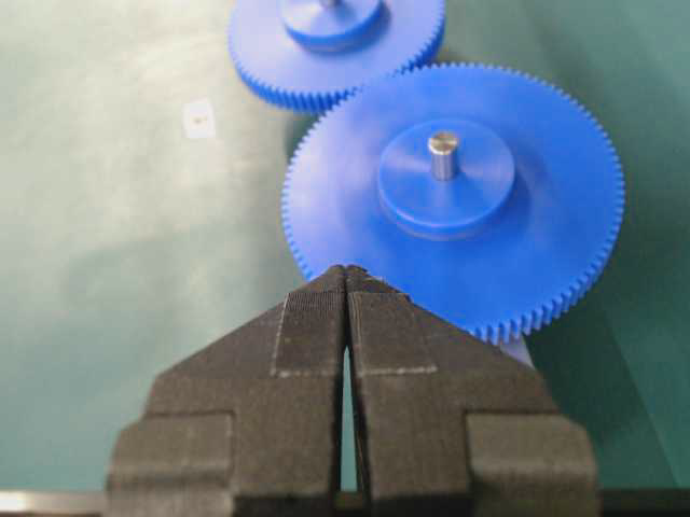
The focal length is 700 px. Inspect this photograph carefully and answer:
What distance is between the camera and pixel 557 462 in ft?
0.256

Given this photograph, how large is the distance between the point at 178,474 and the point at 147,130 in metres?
0.371

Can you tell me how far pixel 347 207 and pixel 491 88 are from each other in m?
0.091

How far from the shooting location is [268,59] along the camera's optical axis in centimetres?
36.5

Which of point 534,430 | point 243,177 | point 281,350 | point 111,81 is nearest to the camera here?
point 534,430

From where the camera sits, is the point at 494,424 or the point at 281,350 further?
the point at 281,350

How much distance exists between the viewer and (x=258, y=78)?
36.1cm

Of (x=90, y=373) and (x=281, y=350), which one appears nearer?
(x=281, y=350)

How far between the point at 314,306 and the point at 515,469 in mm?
54

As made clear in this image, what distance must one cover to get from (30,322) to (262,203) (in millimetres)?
135

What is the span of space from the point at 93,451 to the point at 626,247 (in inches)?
10.44

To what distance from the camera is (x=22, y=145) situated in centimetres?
43.2

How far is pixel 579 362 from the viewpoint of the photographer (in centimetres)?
30.5

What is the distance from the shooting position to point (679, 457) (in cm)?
27.9

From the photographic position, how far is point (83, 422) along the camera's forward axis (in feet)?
1.079

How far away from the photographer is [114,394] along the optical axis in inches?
13.14

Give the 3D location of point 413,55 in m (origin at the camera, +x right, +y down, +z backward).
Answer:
(0.036, -0.107, -0.350)

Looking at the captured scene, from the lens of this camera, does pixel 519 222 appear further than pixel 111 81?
No

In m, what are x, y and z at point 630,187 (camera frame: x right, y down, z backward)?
(0.143, -0.040, -0.346)

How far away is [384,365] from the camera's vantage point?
9.9 cm

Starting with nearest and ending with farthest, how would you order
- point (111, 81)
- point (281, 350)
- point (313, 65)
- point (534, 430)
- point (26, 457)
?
1. point (534, 430)
2. point (281, 350)
3. point (26, 457)
4. point (313, 65)
5. point (111, 81)

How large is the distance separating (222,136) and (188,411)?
0.340 metres

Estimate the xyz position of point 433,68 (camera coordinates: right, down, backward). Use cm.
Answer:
(4.5, -9.8, -34.1)
